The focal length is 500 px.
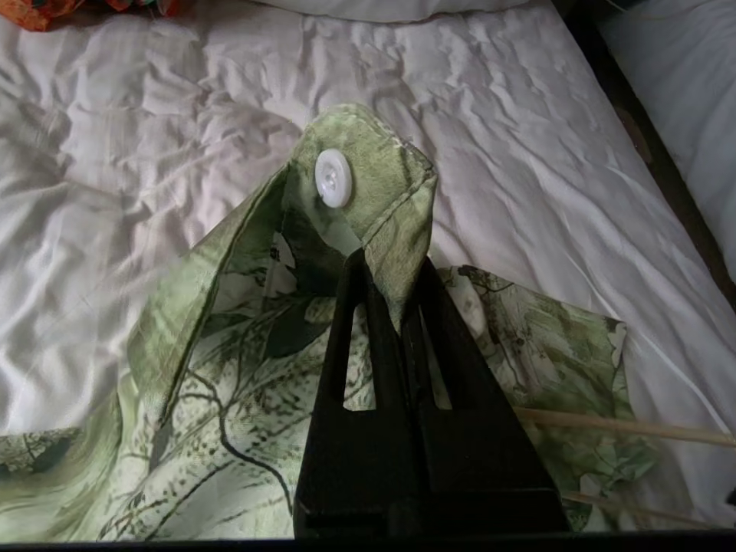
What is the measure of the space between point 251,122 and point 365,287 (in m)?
0.448

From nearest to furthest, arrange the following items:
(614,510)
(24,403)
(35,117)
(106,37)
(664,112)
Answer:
(24,403) → (614,510) → (35,117) → (106,37) → (664,112)

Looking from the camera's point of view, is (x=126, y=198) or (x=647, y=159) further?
(x=647, y=159)

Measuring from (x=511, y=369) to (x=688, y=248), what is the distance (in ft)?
1.122

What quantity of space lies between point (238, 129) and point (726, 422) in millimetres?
536

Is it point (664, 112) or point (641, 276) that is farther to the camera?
point (664, 112)

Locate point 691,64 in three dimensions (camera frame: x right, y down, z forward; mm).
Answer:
(761, -501, 1217)

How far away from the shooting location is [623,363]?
18.31 inches

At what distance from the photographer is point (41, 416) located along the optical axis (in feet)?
0.999

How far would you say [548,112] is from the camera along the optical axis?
2.205ft

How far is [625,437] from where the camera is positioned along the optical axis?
405mm

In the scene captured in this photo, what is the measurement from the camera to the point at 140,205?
423 mm

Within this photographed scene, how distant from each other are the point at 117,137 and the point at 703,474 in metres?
0.594

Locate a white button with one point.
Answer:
(333, 178)

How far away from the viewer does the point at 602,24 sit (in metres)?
1.493

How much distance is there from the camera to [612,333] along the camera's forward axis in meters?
0.469

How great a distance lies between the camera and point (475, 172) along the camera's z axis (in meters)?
0.560

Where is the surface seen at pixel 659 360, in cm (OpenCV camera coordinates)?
(27.1, 7.9, 47.5)
